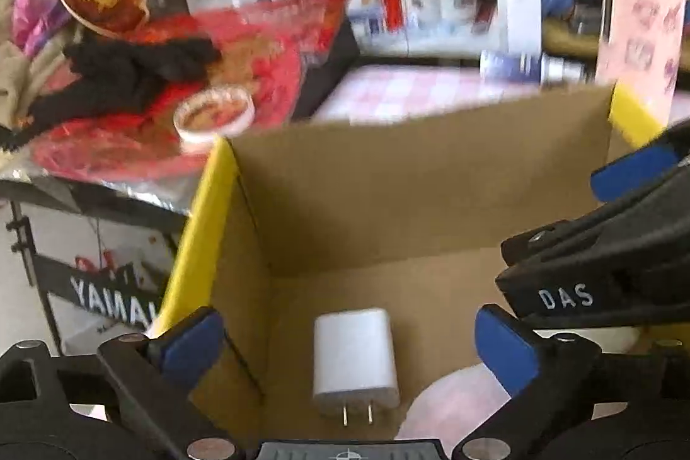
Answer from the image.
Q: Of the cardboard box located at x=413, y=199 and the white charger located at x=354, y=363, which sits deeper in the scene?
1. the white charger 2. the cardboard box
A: 2. the cardboard box
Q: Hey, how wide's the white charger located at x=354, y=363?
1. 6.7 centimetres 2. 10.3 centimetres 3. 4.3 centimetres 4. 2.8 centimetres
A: 3. 4.3 centimetres
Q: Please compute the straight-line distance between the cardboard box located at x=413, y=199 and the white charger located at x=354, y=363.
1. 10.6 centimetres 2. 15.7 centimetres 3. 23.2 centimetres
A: 1. 10.6 centimetres
